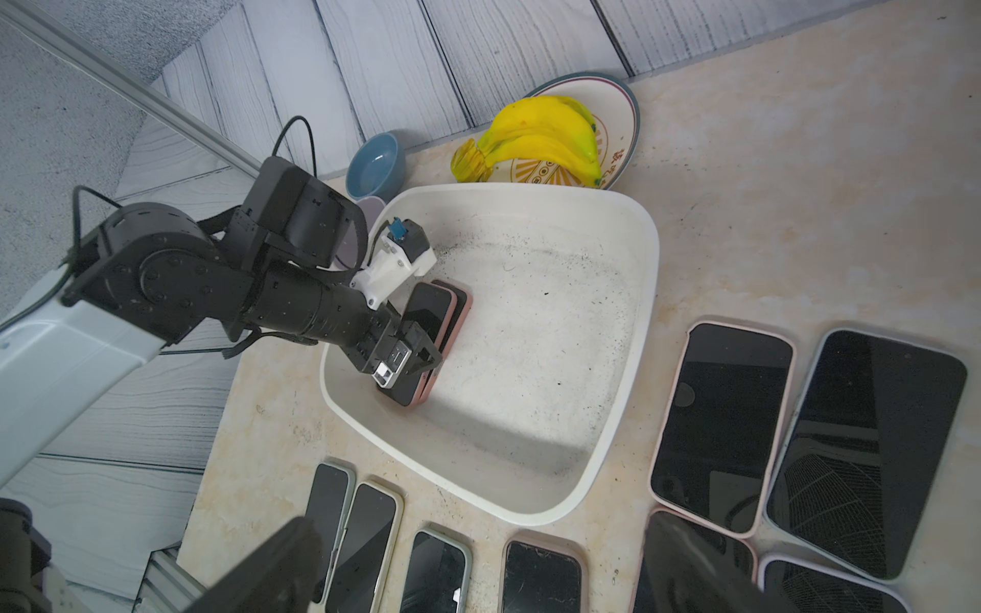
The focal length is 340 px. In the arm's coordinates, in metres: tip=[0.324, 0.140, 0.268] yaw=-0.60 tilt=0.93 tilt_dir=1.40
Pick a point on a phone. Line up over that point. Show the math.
Phone: at (723, 416)
Spot straight below the gripper: (624, 477)
Offset right in the image ≈ 0.081 m
Offset up in the image ≈ 0.046 m
Image right, in the arm's axes = (cos(yaw), sin(yaw)) = (cos(-0.60), sin(-0.60)) = (0.825, -0.565)
Image up, in the arm's axes = (-sin(yaw), cos(yaw)) = (0.565, 0.825)
Move = offset right * image right + offset up * image up = 0.081 * (0.825, -0.565) + 0.046 * (0.565, 0.825) = (0.093, -0.008) m
Goal = tip + move = (0.324, 0.140) + (0.093, -0.008) = (0.417, 0.132) m
Distance to move = sqrt(0.093^2 + (-0.008)^2) = 0.093 m
Already lined up (within 0.02 m)? 0.093 >= 0.02, so no
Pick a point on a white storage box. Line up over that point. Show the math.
White storage box: at (550, 252)
Spot straight below the gripper: (624, 477)
Offset right in the image ≈ -0.055 m
Offset up in the image ≈ 0.223 m
Image right, in the arm's axes = (cos(yaw), sin(yaw)) = (cos(-0.60), sin(-0.60)) = (0.825, -0.565)
Image up, in the arm's axes = (-sin(yaw), cos(yaw)) = (0.565, 0.825)
Move = offset right * image right + offset up * image up = -0.055 * (0.825, -0.565) + 0.223 * (0.565, 0.825) = (0.081, 0.215) m
Goal = tip + move = (0.324, 0.140) + (0.081, 0.215) = (0.405, 0.355) m
Distance to move = sqrt(0.081^2 + 0.215^2) = 0.230 m
Already lined up (within 0.02 m)? 0.230 >= 0.02, so no
